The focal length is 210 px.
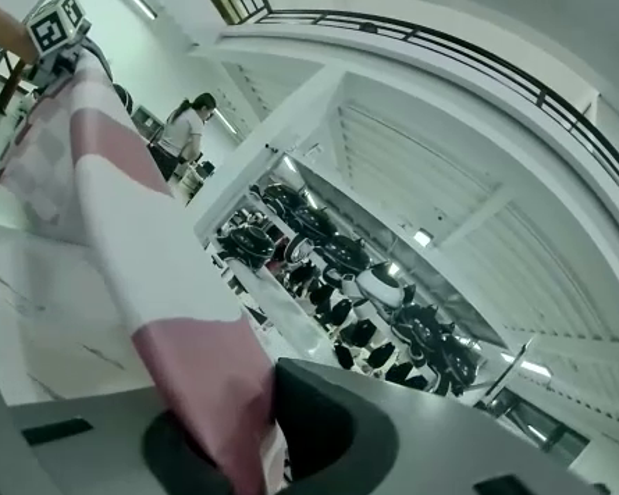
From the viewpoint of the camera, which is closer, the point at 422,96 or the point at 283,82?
the point at 422,96

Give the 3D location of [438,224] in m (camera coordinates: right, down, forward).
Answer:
(1.734, -0.308, 2.668)

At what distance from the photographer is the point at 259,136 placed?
54.96 inches

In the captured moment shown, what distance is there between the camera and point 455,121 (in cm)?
111.0

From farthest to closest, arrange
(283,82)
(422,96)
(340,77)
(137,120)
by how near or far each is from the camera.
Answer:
(137,120)
(283,82)
(340,77)
(422,96)

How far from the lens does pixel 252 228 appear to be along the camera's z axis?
154.8 cm

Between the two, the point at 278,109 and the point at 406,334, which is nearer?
the point at 406,334

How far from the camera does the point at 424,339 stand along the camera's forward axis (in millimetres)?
991

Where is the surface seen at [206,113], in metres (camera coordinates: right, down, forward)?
(-0.895, -1.237, 1.593)

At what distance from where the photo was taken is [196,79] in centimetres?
341.5

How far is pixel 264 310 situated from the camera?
116.9cm

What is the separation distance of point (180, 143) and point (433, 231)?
10.800ft

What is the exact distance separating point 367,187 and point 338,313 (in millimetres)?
2558

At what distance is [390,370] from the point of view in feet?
4.907

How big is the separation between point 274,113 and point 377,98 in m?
0.797

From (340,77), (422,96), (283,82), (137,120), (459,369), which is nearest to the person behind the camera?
(459,369)

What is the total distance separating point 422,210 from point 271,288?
234.9cm

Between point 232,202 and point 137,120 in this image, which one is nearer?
point 232,202

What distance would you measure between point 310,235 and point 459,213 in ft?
6.263

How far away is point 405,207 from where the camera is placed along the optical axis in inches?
121.82

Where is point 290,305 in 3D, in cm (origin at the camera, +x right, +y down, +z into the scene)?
(-14.4, 44.3, 158.1)

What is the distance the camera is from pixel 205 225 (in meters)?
1.438

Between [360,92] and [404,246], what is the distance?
1.271 meters
